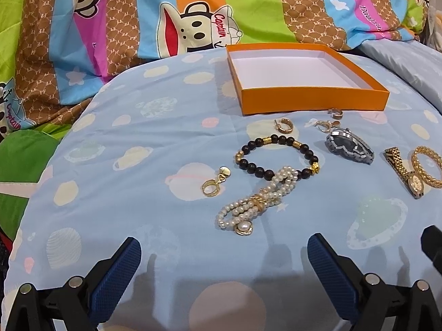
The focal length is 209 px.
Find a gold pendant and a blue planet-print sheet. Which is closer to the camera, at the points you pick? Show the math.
Gold pendant: at (216, 182), depth ≈ 17.2 cm
Blue planet-print sheet: at (155, 146), depth ≈ 21.1 cm
Depths: 17.2 < 21.1
Closer to the camera: gold pendant
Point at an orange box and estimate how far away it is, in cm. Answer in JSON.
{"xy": [310, 97], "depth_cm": 20.9}
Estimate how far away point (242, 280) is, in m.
0.120
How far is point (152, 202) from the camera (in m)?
0.166
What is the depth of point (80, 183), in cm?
18.9
